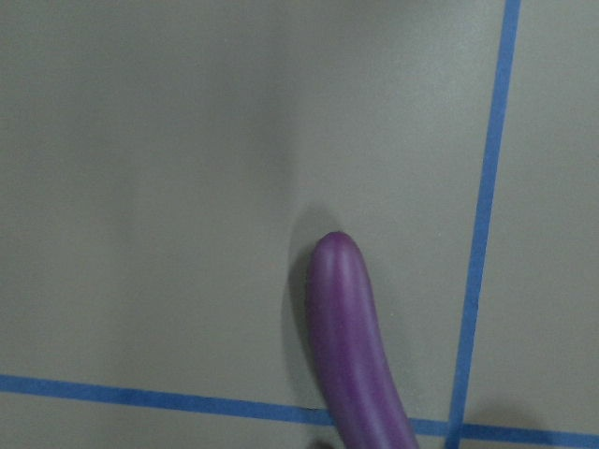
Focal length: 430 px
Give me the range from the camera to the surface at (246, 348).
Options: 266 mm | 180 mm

266 mm

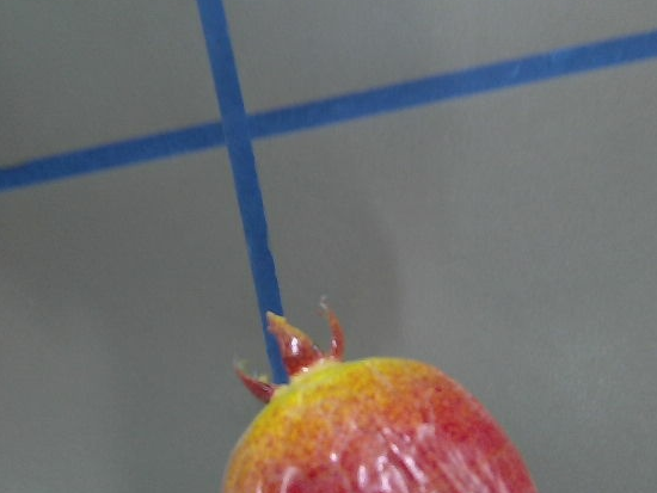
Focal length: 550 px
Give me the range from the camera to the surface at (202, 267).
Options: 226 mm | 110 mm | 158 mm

226 mm

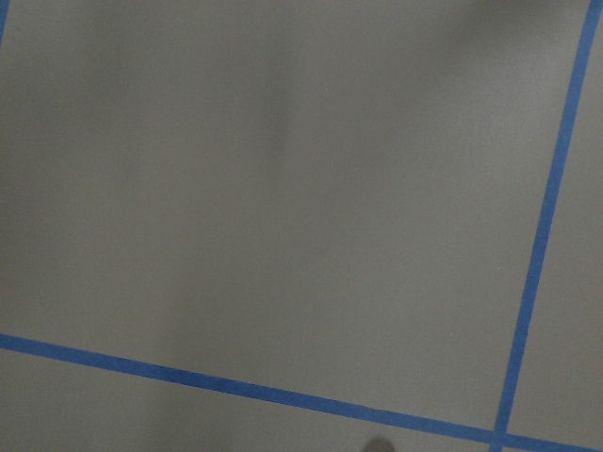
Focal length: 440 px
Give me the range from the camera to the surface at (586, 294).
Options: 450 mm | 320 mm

320 mm

